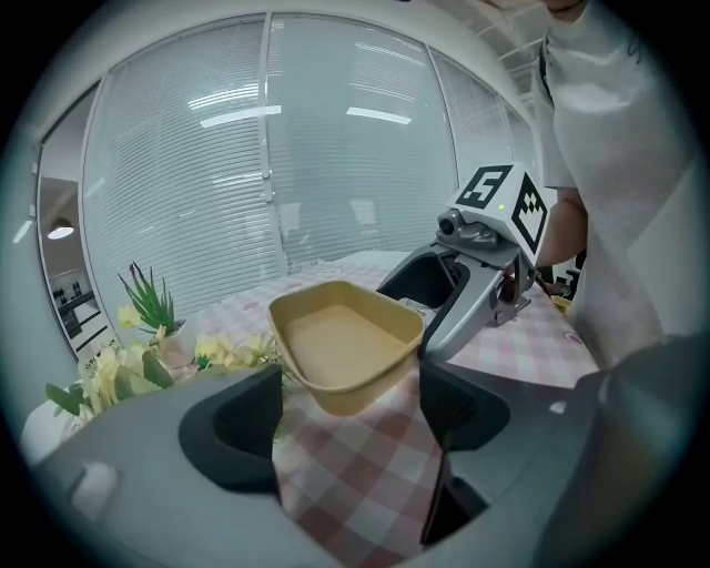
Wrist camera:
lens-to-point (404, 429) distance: 93 mm
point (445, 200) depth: 909 mm
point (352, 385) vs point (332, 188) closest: Point (352, 385)
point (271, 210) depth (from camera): 604 mm
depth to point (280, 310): 207 mm
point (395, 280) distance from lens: 206 mm
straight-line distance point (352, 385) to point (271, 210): 711 mm
